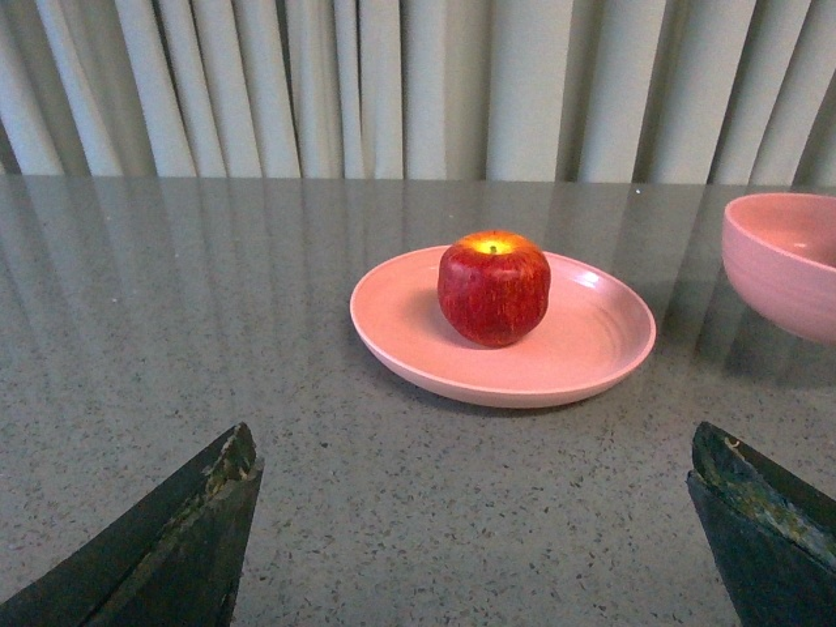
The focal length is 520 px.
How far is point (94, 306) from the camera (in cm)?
39.6
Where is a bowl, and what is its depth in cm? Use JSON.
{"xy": [779, 235], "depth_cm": 36.3}
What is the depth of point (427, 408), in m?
0.291
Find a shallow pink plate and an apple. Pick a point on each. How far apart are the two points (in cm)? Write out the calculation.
Shallow pink plate: pixel (593, 338), depth ≈ 34.8 cm
Apple: pixel (494, 273), depth ≈ 30.1 cm
Difference in the image plane ≈ 8.3 cm
Depth difference = 34.8 - 30.1 = 4.7 cm
Distance = √(difference in the image plane² + depth difference²) = √(8.3² + 4.7²) = 9.5 cm
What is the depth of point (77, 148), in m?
0.724
